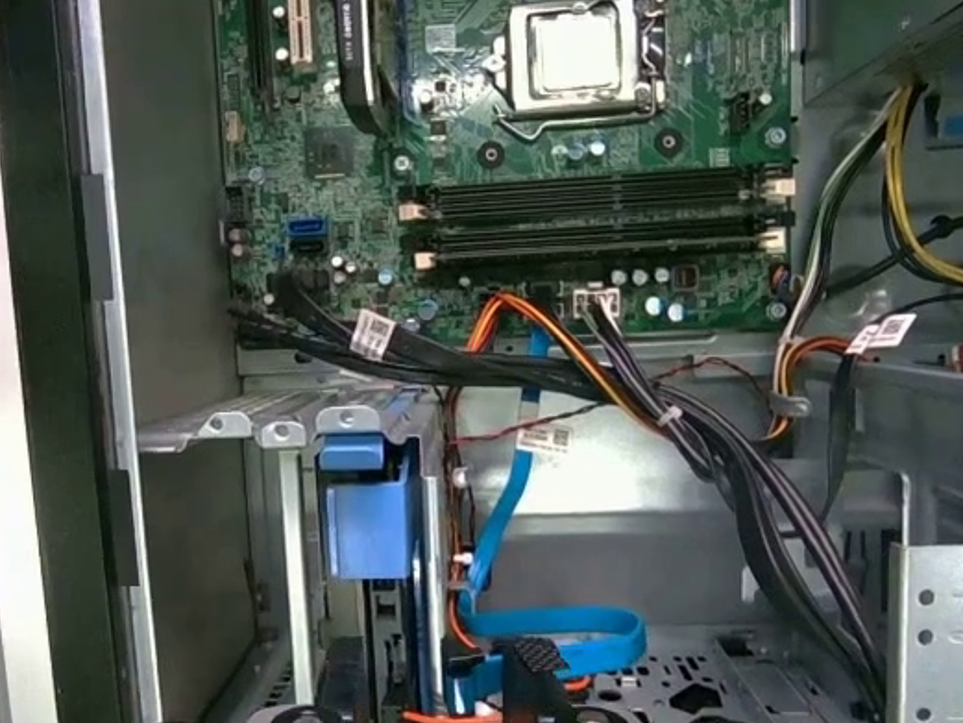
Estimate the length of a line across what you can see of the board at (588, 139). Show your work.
True size: about 24.3 cm
Edges: (224, 139), (790, 139)
Size in pixels = 790 - 224 = 566 px
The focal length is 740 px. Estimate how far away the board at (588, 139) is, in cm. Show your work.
Depth = focal length * true size / size in pixels = 740 * 24.3 / 566 = 31.8 cm
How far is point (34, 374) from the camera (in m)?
0.187
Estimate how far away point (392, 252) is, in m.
0.329
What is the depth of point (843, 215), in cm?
31.4
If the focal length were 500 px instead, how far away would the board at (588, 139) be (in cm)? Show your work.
Depth = focal length * true size / size in pixels = 500 * 24.3 / 566 = 21.5 cm
